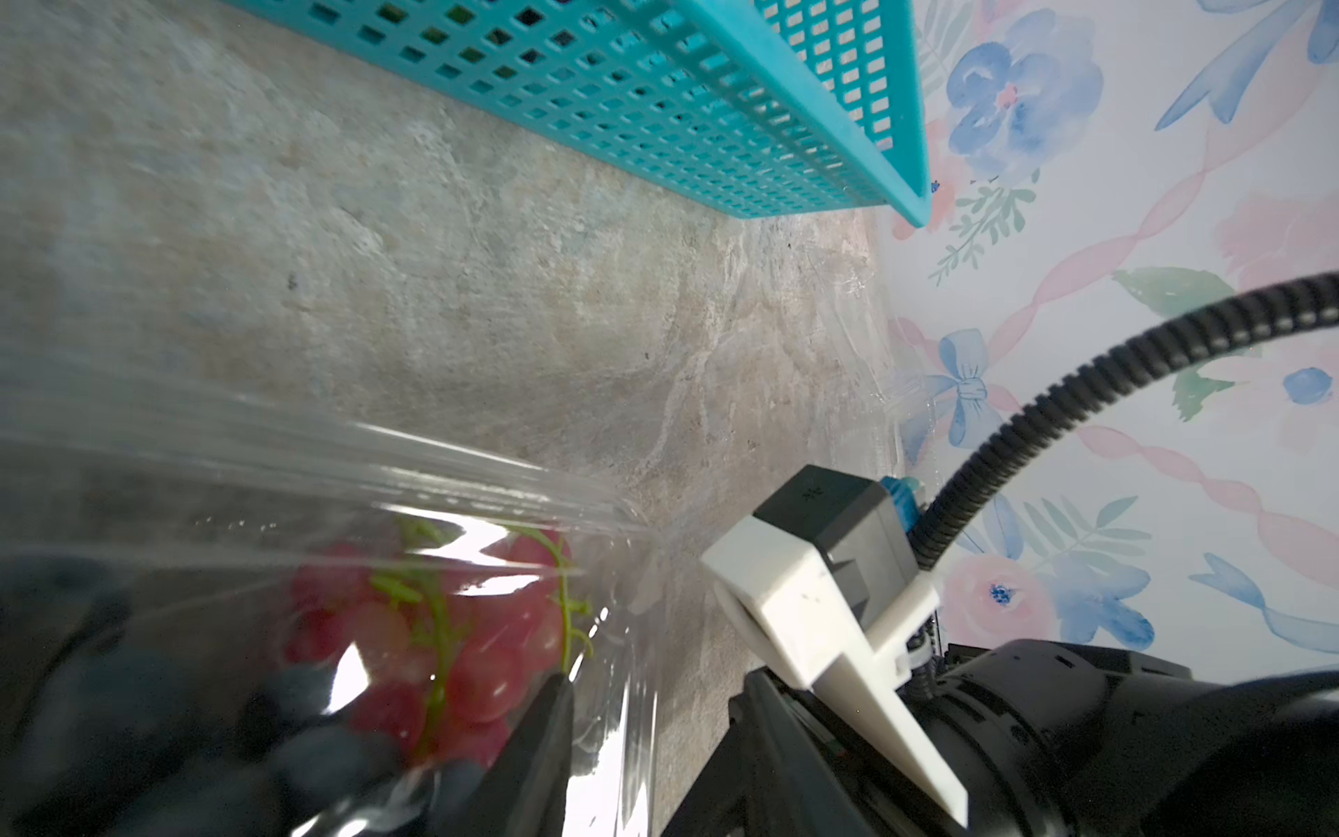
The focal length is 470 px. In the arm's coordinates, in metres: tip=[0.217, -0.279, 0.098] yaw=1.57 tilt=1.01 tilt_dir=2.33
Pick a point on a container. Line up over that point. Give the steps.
Container: at (225, 660)
Where the gripper would land: (456, 622)
Offset right in the picture ~ -0.056 m
Offset up in the picture ~ 0.002 m
Picture right, in the arm's axes = (cos(yaw), sin(yaw)) = (cos(1.57), sin(1.57)) = (0.001, 1.000)
Picture up, in the arm's axes = (-sin(yaw), cos(yaw)) = (-1.000, 0.001)
Move = offset right * picture right + offset up * picture up = -0.056 * (0.001, 1.000) + 0.002 * (-1.000, 0.001) = (-0.002, -0.056) m
New position = tip + move = (0.217, -0.279) + (-0.002, -0.056) = (0.215, -0.335) m
Distance to move = sqrt((-0.002)**2 + (-0.056)**2) = 0.056 m
Lined up to begin with (within 0.02 m)? 0.056 >= 0.02, so no
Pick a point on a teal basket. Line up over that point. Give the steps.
Teal basket: at (676, 88)
Where the gripper would land: (456, 622)
Offset right in the picture ~ 0.021 m
Offset up in the picture ~ 0.151 m
Picture right, in the arm's axes = (cos(yaw), sin(yaw)) = (cos(1.57), sin(1.57)) = (0.001, 1.000)
Picture up, in the arm's axes = (-sin(yaw), cos(yaw)) = (-1.000, 0.001)
Move = offset right * picture right + offset up * picture up = 0.021 * (0.001, 1.000) + 0.151 * (-1.000, 0.001) = (-0.151, 0.021) m
New position = tip + move = (0.217, -0.279) + (-0.151, 0.021) = (0.066, -0.258) m
Distance to move = sqrt((-0.151)**2 + 0.021**2) = 0.152 m
Lined up to begin with (within 0.02 m)? 0.152 >= 0.02, so no
